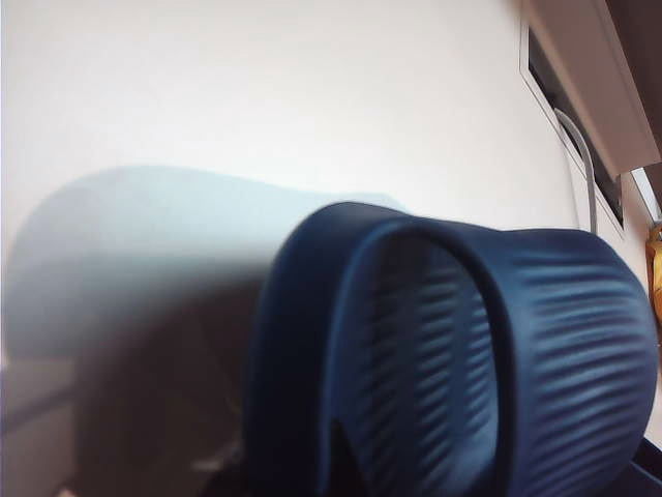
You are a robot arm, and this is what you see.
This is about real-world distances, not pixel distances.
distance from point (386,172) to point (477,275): 14 centimeters
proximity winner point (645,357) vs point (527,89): point (645,357)
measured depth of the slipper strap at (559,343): 10 centimeters
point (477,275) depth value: 10 centimeters
